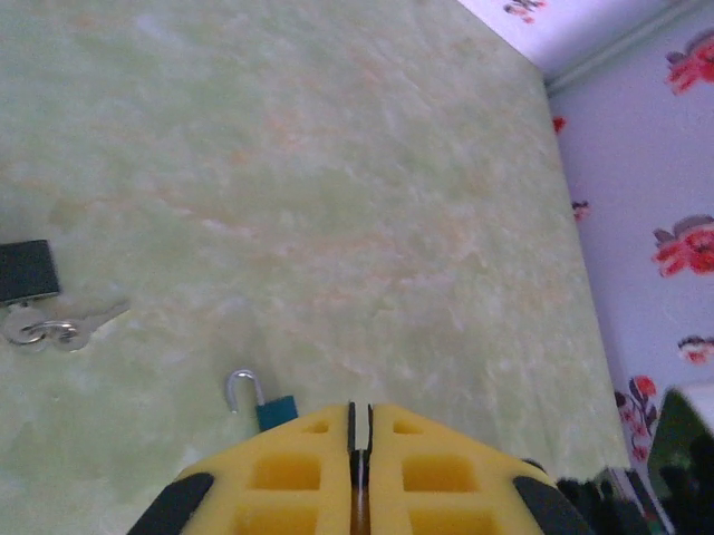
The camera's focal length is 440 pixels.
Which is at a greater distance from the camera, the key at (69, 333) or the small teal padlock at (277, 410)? small teal padlock
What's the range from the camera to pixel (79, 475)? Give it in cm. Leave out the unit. 20.9
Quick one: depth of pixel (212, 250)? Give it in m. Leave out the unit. 0.285
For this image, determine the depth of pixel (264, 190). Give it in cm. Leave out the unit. 32.5
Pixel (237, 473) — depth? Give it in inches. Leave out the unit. 2.5
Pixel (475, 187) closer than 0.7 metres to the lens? Yep
